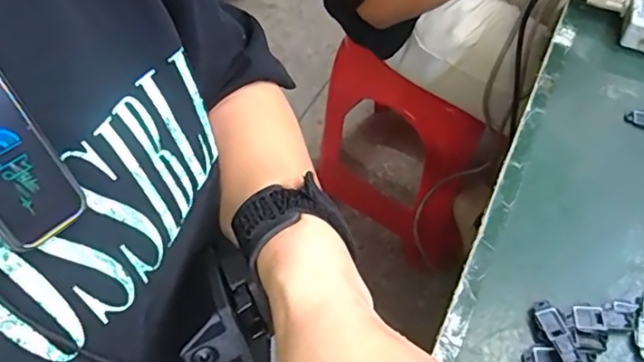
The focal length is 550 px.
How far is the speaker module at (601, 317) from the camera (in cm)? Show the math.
Opposite edges: (572, 318), (630, 318)
True size ≈ 3.3 cm
Apparent size = 630 - 572 = 58 px
Distance = focal length × true size / apparent size = 550 × 3.3 / 58 = 31.3 cm
